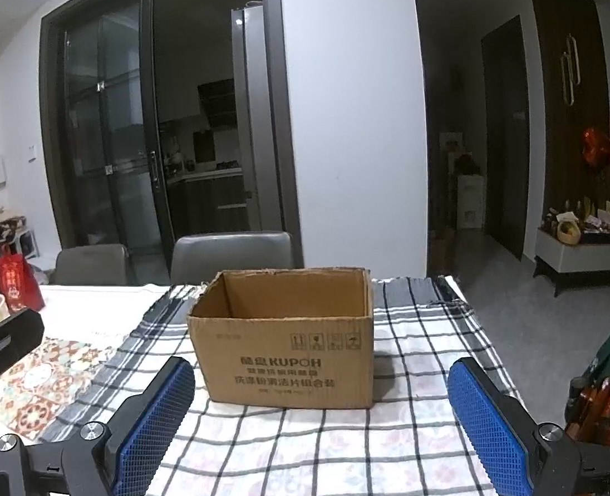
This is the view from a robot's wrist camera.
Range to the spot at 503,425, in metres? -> 0.074
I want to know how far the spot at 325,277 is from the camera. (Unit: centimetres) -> 52.2
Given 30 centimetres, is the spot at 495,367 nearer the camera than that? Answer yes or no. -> No
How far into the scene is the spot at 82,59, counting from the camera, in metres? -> 1.536
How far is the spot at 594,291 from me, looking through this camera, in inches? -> 73.5
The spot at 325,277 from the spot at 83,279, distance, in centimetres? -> 90.1
